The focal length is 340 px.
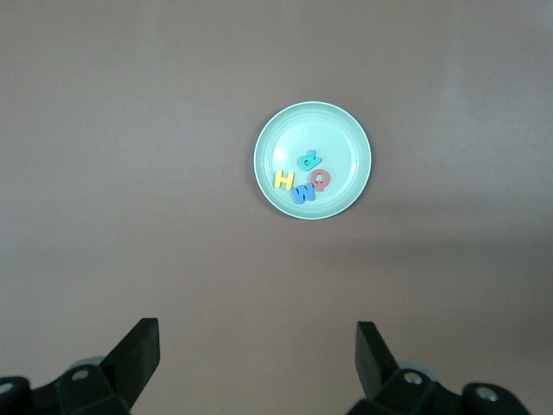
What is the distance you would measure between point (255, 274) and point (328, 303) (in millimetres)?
147

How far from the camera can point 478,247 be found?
0.600m

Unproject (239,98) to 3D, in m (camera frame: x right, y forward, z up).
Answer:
(-0.069, 0.588, 0.197)

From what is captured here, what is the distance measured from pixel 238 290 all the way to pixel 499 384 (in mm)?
527

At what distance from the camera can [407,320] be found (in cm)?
62.2

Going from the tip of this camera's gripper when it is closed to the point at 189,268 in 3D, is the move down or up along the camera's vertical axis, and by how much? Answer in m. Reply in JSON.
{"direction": "down", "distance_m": 0.045}

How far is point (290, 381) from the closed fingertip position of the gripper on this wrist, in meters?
0.553

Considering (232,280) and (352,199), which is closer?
(352,199)

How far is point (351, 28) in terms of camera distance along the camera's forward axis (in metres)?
0.566

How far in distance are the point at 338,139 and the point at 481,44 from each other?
28.6 cm

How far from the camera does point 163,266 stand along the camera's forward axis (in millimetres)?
630

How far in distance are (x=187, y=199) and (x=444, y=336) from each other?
0.543 m

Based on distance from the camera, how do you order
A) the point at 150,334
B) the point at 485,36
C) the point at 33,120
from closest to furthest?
the point at 150,334 < the point at 485,36 < the point at 33,120

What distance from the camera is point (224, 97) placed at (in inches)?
23.17

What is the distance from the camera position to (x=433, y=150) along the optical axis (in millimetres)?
583

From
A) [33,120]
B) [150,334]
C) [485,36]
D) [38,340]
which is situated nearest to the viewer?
[150,334]

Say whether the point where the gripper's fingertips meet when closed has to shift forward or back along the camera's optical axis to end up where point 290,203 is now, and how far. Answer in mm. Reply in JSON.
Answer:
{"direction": "forward", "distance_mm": 431}

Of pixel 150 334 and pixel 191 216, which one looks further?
pixel 191 216

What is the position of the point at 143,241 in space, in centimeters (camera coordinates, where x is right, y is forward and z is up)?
(-25.5, 62.6, -5.7)

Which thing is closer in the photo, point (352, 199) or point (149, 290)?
point (352, 199)

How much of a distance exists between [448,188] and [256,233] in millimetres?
351

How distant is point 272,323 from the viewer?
0.634 meters

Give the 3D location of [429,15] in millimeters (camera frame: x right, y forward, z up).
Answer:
(252, 558, 329)

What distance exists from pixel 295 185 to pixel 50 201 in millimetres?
460

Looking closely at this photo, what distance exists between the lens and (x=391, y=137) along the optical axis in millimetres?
584

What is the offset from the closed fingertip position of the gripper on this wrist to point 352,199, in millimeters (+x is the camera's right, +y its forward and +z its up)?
(135, 410, 83)

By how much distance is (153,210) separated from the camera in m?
0.618
